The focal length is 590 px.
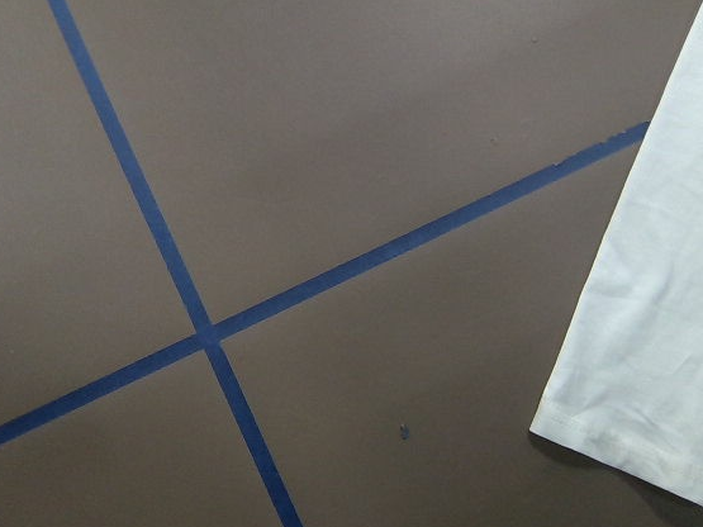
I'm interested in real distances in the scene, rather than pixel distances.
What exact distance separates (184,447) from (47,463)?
0.253 feet

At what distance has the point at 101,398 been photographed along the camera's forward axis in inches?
13.15

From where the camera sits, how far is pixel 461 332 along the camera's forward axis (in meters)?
0.344

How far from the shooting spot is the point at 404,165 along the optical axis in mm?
356

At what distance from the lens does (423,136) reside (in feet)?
1.177

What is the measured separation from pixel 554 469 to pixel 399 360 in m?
0.107

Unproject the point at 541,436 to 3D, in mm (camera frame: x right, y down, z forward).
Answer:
(109, 99, 336)

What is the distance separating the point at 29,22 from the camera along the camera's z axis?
0.363 metres

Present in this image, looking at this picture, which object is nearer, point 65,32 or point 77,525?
point 77,525

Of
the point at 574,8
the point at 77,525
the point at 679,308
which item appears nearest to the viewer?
the point at 77,525

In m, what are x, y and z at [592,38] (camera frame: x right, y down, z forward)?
(0.150, -0.140, 0.369)

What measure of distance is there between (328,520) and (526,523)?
0.112 m

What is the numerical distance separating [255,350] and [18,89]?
0.214m

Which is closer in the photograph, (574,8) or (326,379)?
(326,379)

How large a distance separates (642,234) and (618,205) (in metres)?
0.022

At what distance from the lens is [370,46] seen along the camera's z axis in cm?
36.6

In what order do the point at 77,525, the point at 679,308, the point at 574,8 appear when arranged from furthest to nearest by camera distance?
the point at 574,8
the point at 679,308
the point at 77,525

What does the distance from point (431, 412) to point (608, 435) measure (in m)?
0.102

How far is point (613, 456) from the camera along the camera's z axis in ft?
1.098

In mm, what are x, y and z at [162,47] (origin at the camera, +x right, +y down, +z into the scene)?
(-115, -132, 363)

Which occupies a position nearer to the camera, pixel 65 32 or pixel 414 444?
pixel 414 444

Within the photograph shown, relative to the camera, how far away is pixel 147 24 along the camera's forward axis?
1.195 feet

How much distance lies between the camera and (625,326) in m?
0.345
